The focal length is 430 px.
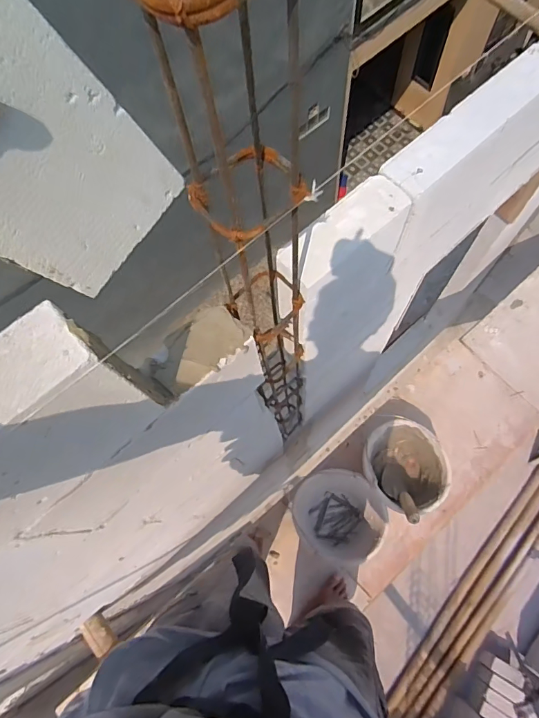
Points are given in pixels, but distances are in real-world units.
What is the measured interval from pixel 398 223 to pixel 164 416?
0.443 m

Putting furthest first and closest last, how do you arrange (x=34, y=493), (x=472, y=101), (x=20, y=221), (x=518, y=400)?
(x=518, y=400), (x=472, y=101), (x=34, y=493), (x=20, y=221)

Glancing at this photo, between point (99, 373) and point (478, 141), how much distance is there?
2.099ft

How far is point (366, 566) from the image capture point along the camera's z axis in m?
1.170

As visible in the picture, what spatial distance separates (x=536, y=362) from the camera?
1.378 m

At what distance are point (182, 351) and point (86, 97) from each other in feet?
1.007

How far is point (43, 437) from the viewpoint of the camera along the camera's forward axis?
1.299 ft

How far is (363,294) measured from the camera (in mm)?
818

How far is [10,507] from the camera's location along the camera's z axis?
0.450 m

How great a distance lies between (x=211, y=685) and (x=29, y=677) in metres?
1.228

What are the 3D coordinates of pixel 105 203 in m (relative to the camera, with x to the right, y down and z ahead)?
(-0.139, -0.132, 0.385)

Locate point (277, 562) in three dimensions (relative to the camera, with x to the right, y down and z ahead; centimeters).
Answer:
(2.5, 59.1, 120.2)

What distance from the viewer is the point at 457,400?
4.423 feet

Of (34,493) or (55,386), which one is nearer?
(55,386)

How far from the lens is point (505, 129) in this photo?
27.47 inches

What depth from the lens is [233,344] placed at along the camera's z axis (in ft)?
1.875

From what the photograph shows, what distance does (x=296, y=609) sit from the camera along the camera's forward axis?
45.96 inches

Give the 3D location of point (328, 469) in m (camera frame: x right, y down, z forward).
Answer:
(0.182, 0.341, 1.270)

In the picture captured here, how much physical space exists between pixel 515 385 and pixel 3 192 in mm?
1444

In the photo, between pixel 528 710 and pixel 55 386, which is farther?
pixel 528 710

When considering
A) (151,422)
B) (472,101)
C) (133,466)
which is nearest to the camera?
(151,422)

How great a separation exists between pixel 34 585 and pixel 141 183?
66.7cm

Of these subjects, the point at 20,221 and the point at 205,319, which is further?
the point at 205,319
